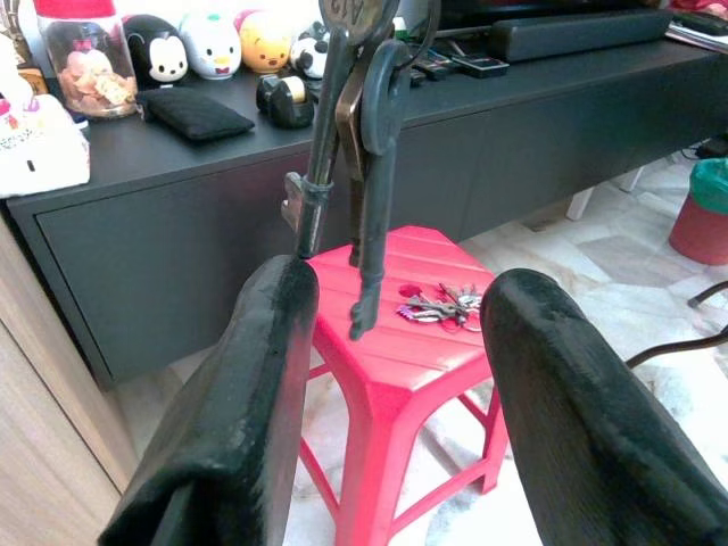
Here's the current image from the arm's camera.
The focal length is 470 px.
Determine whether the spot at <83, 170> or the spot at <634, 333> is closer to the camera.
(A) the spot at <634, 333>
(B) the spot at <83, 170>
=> (B) the spot at <83, 170>
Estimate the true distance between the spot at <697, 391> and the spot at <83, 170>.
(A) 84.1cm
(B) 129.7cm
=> (B) 129.7cm
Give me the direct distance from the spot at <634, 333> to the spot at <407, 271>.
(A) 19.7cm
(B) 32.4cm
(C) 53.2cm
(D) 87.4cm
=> (D) 87.4cm
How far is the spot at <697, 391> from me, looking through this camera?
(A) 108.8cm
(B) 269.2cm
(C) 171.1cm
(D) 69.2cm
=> (A) 108.8cm
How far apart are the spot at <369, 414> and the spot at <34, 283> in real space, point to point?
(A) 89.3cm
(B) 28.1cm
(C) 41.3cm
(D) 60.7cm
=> (C) 41.3cm
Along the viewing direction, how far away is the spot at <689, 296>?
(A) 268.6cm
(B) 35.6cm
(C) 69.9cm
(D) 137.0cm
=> (D) 137.0cm
